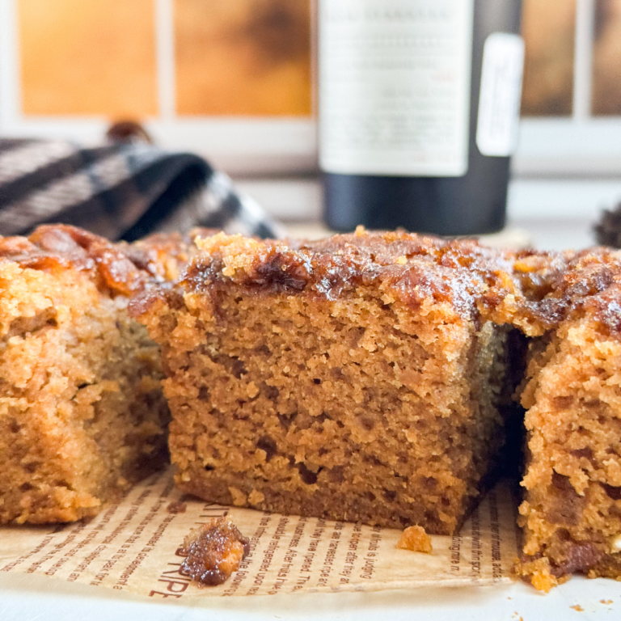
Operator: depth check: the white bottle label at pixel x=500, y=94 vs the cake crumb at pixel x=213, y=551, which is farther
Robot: The white bottle label.
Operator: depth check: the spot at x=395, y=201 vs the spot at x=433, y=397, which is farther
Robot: The spot at x=395, y=201.
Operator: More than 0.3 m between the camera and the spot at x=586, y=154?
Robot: Yes.
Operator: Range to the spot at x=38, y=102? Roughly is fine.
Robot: ~0.49 m.
